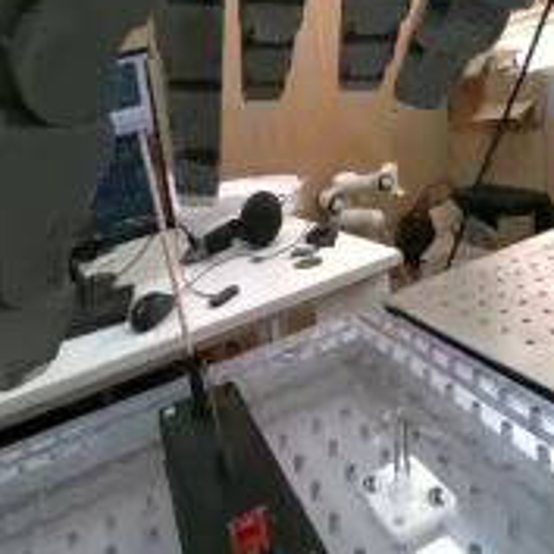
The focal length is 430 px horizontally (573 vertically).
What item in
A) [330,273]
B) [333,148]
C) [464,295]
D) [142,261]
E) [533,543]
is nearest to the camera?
[533,543]

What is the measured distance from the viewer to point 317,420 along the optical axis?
0.33 meters

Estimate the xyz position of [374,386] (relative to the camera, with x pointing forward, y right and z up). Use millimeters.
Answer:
(360, 79, -68)

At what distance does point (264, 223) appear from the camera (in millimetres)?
1044

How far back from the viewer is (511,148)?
286.3 centimetres

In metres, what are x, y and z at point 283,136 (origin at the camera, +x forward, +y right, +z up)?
(2.748, 0.038, 0.684)

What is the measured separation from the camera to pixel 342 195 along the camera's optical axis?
2.70 m

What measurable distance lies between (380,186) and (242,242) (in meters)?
1.96

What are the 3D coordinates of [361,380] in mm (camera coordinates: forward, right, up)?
(369, 71, -65)

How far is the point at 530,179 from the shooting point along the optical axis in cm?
277.8

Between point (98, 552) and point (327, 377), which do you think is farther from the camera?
point (327, 377)

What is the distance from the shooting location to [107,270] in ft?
3.72

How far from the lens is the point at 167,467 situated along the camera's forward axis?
0.30 meters

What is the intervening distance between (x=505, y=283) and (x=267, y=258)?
0.57 m

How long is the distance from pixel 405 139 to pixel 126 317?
109.52 inches

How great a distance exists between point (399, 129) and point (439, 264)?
3.314 feet

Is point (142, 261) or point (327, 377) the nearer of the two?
point (327, 377)

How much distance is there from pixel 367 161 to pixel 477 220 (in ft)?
2.67

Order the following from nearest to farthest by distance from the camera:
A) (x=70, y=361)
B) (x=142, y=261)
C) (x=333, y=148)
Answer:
(x=70, y=361) → (x=142, y=261) → (x=333, y=148)

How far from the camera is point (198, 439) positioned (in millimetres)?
318

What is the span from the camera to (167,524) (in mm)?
270

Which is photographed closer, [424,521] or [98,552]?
[424,521]

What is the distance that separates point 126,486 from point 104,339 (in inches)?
19.18
